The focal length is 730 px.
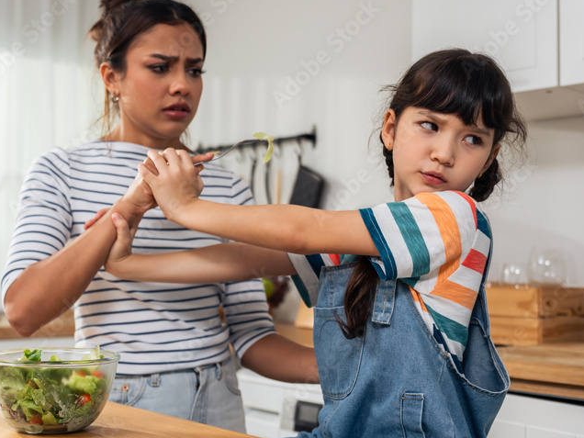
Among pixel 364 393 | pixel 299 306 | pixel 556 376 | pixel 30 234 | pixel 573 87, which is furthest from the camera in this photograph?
pixel 299 306

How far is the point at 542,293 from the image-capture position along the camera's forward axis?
1.95m

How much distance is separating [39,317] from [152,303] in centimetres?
17

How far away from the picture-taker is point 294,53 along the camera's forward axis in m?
3.00

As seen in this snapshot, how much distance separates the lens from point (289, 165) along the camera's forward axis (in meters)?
2.96

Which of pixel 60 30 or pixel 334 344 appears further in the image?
pixel 60 30

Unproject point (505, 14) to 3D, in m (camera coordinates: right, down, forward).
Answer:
(0.59, -0.56, 2.01)

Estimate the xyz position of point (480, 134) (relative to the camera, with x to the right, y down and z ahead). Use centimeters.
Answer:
(25, -11, 98)

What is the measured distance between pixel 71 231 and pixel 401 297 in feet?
1.79

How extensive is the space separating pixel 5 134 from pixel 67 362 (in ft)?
8.41

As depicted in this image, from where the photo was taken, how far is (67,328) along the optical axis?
2.79m

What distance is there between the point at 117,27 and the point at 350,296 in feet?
2.08

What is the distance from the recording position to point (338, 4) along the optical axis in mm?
2810

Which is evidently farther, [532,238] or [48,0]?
[48,0]

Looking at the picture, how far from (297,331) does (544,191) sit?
37.4 inches

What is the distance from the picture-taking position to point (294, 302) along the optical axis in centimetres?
287

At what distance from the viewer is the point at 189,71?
121 cm

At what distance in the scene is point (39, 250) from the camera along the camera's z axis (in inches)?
41.0

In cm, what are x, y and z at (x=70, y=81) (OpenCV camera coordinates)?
(-103, -64, 331)

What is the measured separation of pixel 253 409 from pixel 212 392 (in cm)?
128

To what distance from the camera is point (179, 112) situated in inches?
46.7

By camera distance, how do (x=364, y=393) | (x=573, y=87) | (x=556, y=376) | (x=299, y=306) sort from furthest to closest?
(x=299, y=306) > (x=573, y=87) > (x=556, y=376) > (x=364, y=393)

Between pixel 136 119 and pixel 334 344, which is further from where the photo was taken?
pixel 136 119
